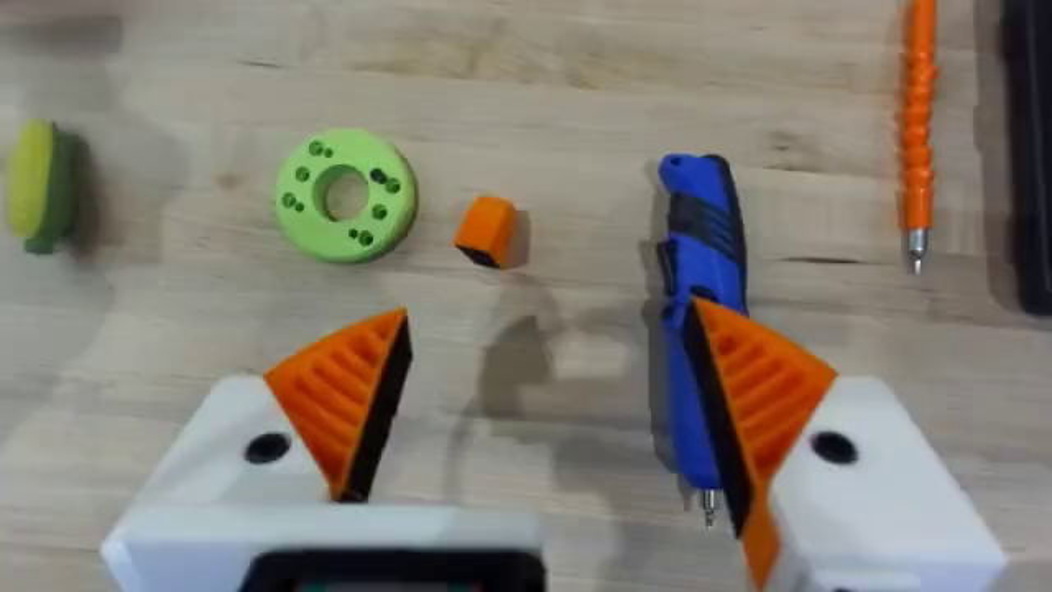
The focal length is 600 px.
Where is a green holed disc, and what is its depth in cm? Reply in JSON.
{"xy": [355, 239], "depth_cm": 39.3}
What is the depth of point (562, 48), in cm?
41.5
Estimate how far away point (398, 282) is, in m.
0.406
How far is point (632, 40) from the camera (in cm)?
41.4
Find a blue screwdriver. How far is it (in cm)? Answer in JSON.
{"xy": [702, 249], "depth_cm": 36.3}
